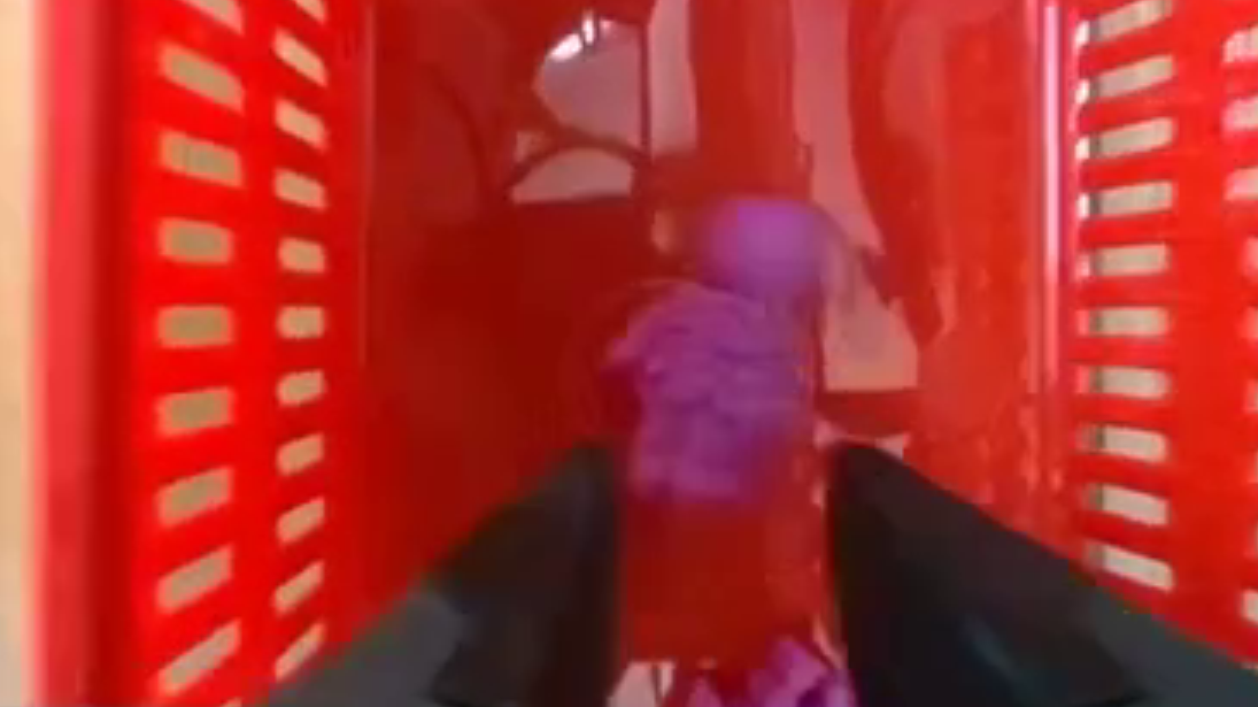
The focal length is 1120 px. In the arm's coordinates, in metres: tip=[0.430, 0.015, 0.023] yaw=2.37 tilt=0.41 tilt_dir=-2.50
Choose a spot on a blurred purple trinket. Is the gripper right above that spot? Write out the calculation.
Blurred purple trinket: at (715, 370)
Going straight down, the gripper lands at: (705, 476)
Offset right in the image: about 0.001 m
Offset up in the image: about 0.013 m
Image right, in the arm's axes = (cos(yaw), sin(yaw)) = (cos(2.37), sin(2.37)) = (-0.717, 0.697)
Image up, in the arm's axes = (-sin(yaw), cos(yaw)) = (-0.697, -0.717)
Move = offset right * image right + offset up * image up = 0.001 * (-0.717, 0.697) + 0.013 * (-0.697, -0.717) = (-0.010, -0.009) m
New position = tip + move = (0.430, 0.015) + (-0.010, -0.009) = (0.420, 0.006) m
Distance to move = sqrt((-0.010)^2 + (-0.009)^2) = 0.013 m
Lined up (within 0.02 m)? 0.013 < 0.02, so yes
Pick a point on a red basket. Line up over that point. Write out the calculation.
Red basket: at (1249, 194)
Going straight down, the gripper lands at: (705, 476)
Offset right in the image: about 0.053 m
Offset up in the image: about 0.030 m
Image right, in the arm's axes = (cos(yaw), sin(yaw)) = (cos(2.37), sin(2.37)) = (-0.717, 0.697)
Image up, in the arm's axes = (-sin(yaw), cos(yaw)) = (-0.697, -0.717)
Move = offset right * image right + offset up * image up = 0.053 * (-0.717, 0.697) + 0.030 * (-0.697, -0.717) = (-0.059, 0.015) m
New position = tip + move = (0.430, 0.015) + (-0.059, 0.015) = (0.371, 0.030) m
Distance to move = sqrt((-0.059)^2 + 0.015^2) = 0.061 m
Lined up before moving (within 0.02 m)? 0.061 >= 0.02, so no
